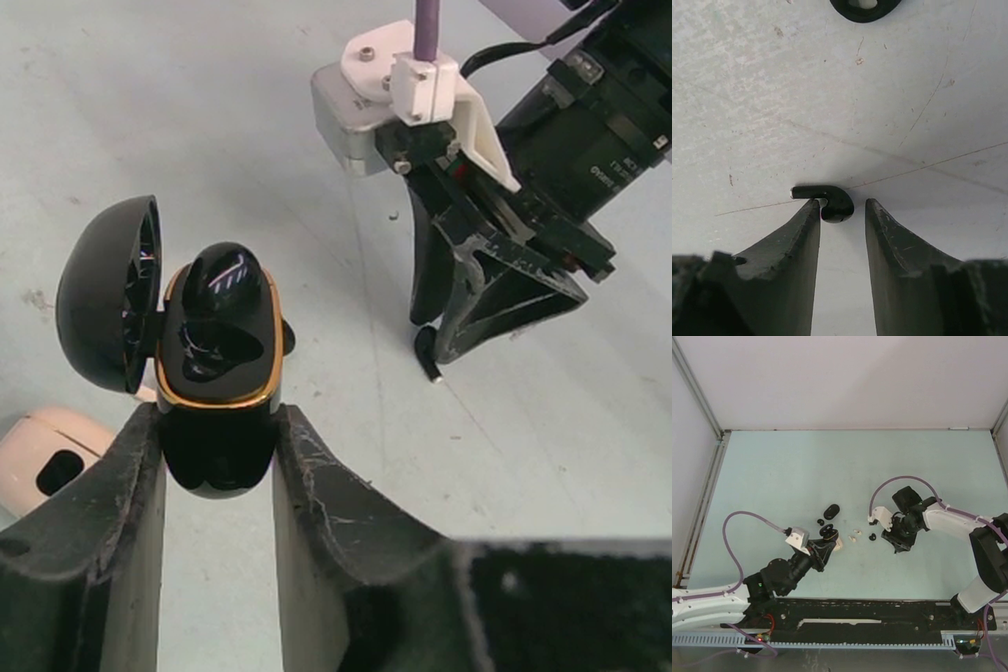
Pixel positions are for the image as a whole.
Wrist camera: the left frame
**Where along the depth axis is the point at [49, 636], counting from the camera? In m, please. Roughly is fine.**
0.05

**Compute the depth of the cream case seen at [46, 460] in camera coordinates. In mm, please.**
230

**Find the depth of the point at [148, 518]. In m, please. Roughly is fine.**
0.09

